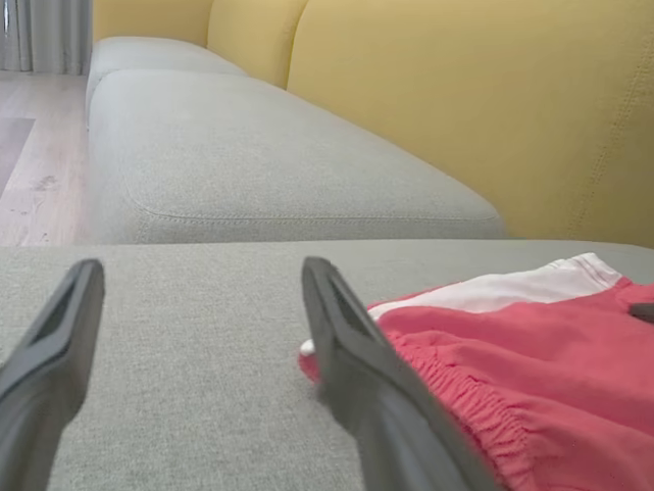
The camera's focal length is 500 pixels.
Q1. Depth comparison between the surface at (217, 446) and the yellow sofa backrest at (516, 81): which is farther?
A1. the yellow sofa backrest at (516, 81)

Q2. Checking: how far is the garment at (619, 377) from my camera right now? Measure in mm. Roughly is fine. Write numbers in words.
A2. two hundred eighty-six millimetres

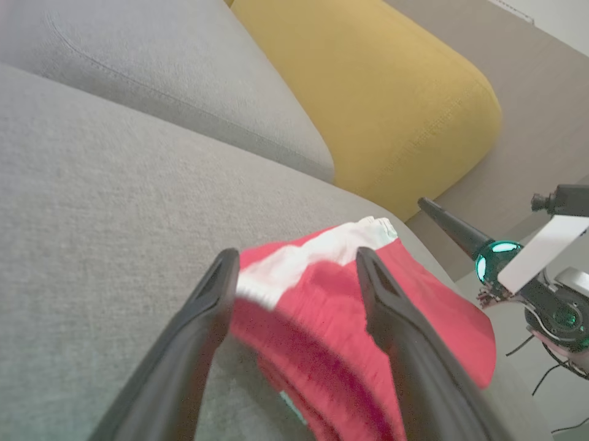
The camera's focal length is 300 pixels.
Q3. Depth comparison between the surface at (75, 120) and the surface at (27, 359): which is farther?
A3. the surface at (75, 120)

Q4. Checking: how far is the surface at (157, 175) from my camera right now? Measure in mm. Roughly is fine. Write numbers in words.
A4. two hundred twelve millimetres

